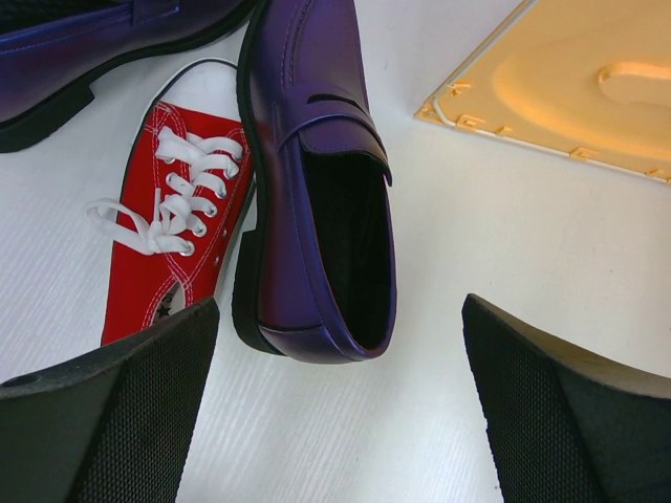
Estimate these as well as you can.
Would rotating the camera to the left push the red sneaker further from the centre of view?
No.

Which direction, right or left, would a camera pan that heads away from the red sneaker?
Right.

